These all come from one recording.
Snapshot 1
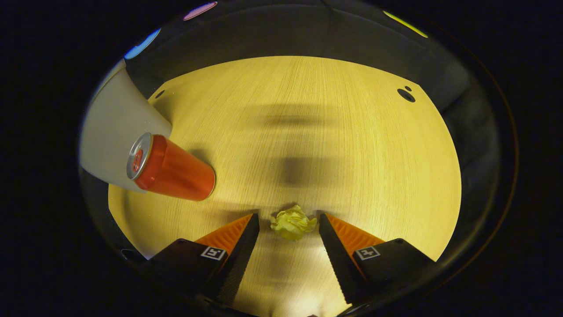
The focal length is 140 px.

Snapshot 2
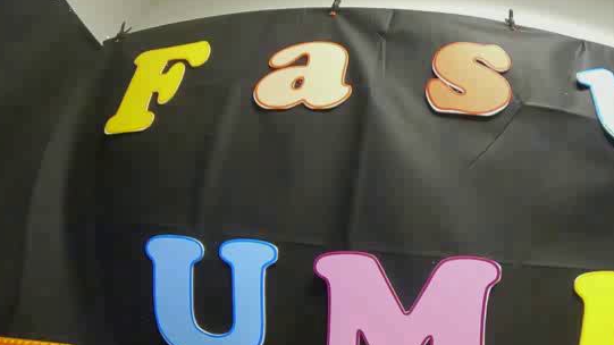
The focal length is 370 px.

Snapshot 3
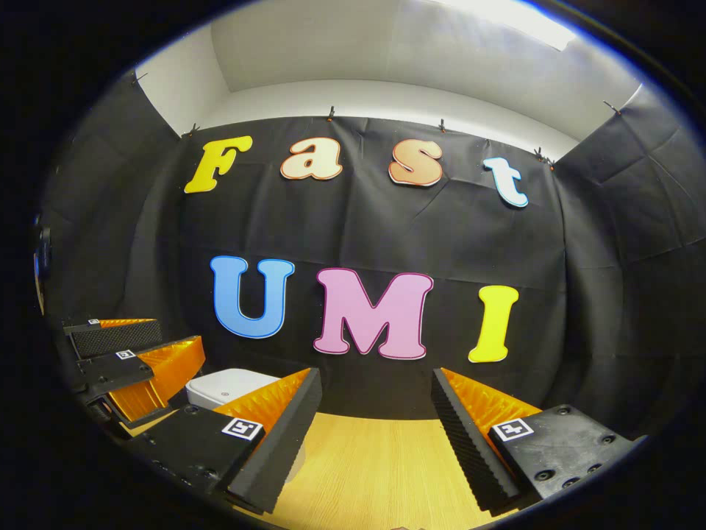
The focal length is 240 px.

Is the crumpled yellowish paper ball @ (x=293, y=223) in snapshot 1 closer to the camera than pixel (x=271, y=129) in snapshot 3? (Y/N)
Y
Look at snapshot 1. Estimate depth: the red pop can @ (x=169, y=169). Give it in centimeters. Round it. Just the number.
10
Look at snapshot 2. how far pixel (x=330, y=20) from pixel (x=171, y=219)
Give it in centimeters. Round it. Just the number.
72
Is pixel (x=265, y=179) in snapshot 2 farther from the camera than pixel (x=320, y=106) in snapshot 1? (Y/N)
Y
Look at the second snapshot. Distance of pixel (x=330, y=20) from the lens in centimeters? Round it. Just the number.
96
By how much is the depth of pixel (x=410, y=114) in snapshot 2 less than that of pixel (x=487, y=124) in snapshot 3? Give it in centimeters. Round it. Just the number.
21
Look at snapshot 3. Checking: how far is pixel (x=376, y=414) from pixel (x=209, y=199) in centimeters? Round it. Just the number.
112
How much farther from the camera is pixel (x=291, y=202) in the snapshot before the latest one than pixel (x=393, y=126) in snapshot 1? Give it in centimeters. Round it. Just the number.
57
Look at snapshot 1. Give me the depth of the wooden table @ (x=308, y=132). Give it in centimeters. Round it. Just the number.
19
